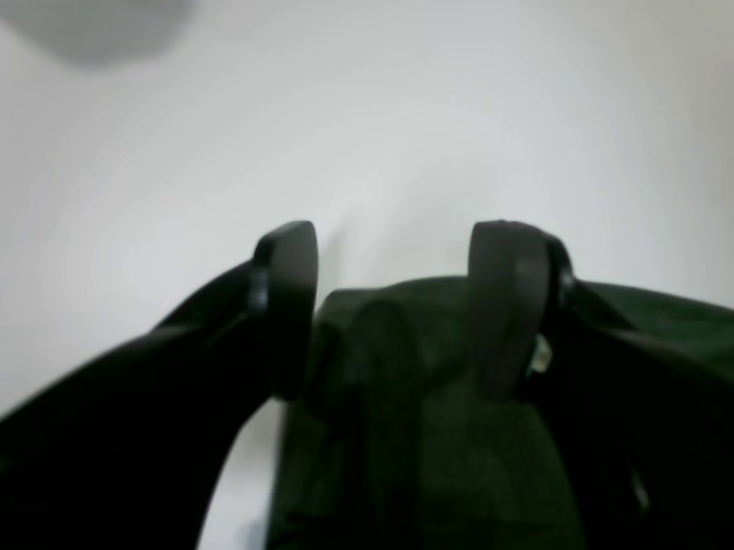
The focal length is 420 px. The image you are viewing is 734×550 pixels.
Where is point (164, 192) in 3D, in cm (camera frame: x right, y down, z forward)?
(-8.0, -3.3, 17.6)

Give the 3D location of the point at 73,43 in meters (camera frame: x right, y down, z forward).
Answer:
(-0.123, -0.097, 0.187)

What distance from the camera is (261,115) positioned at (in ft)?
0.634

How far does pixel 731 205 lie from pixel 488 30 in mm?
182

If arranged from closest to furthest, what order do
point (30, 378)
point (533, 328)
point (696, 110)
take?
1. point (533, 328)
2. point (30, 378)
3. point (696, 110)

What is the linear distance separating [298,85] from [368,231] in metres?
0.079

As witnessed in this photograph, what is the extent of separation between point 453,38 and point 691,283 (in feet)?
0.619

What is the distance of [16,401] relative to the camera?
0.148 metres

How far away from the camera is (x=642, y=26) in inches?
10.36

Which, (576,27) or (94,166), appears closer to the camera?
(94,166)

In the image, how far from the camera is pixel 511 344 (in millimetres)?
83

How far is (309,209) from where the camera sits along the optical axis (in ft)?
0.605

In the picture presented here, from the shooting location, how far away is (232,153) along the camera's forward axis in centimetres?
18.6

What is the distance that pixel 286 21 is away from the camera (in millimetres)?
211

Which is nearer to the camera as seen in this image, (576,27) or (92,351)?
(92,351)

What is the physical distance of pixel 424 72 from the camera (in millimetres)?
218

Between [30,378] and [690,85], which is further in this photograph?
[690,85]

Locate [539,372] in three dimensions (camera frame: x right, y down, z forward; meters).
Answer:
(0.036, 0.020, 0.082)

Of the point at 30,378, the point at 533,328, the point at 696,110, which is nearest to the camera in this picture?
the point at 533,328

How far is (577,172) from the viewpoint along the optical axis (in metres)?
0.217

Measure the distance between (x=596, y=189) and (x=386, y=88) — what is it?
125mm

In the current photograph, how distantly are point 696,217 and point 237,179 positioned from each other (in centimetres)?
25.0

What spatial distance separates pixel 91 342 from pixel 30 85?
0.108 m
